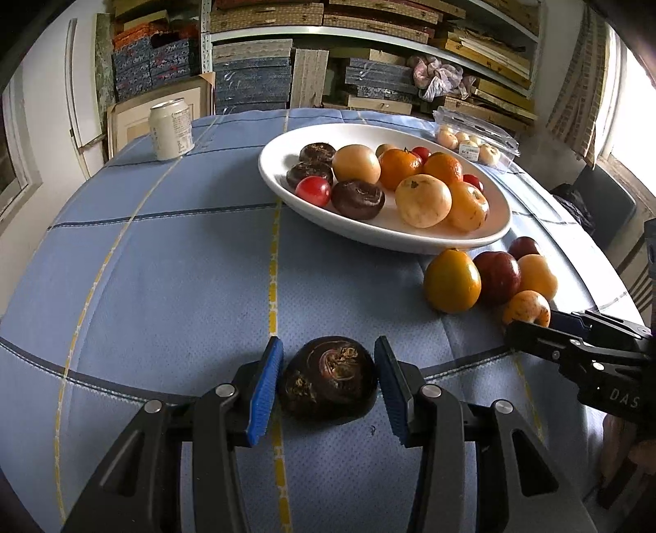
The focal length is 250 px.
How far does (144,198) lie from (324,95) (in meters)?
1.320

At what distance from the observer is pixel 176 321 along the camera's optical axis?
0.134m

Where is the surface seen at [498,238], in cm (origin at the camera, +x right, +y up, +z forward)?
(12.7, 3.1, 15.7)

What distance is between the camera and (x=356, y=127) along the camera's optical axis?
30.2 centimetres

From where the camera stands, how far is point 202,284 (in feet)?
0.506

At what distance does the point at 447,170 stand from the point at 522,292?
13.1 centimetres

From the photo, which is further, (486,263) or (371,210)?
(371,210)

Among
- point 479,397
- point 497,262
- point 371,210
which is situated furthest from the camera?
point 371,210

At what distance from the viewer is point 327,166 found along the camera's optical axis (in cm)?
20.9

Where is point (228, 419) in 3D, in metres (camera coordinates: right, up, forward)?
(-0.032, -0.045, 0.067)

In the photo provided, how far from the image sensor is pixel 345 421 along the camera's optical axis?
0.326 ft

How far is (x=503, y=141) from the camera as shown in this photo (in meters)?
0.343

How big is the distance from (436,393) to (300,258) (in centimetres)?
12.8

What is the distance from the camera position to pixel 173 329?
130 millimetres

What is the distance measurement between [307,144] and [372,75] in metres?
1.151

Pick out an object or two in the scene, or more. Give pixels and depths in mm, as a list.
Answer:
- dark chestnut [328,379]: 101 mm
- can [170,129]: 252 mm
- cloth [164,254]: 169 mm

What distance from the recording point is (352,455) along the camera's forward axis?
0.321ft

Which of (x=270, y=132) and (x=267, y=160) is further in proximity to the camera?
(x=270, y=132)
